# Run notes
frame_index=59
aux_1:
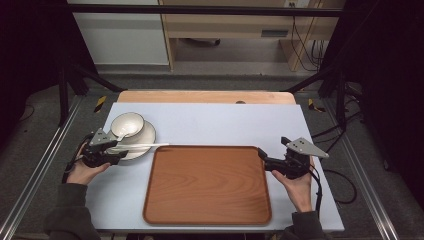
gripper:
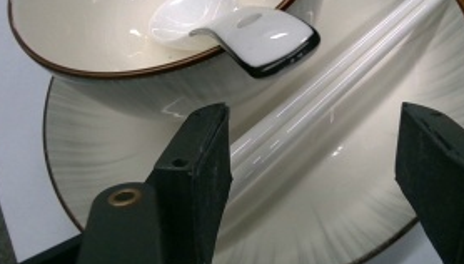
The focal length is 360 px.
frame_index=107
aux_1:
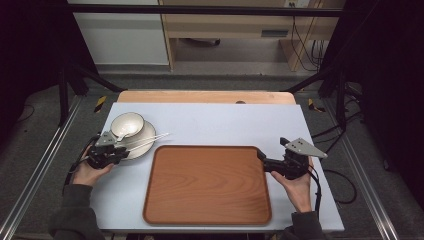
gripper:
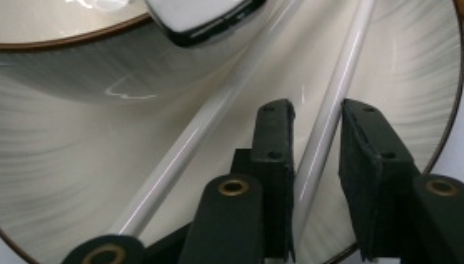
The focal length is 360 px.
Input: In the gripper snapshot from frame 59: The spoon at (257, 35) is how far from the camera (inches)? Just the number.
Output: 3.1
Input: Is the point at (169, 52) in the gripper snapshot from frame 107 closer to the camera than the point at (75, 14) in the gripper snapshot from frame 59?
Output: yep
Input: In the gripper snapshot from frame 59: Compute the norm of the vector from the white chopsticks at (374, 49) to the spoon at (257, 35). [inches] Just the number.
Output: 3.7
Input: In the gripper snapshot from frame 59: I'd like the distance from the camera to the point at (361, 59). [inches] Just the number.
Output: 6.1
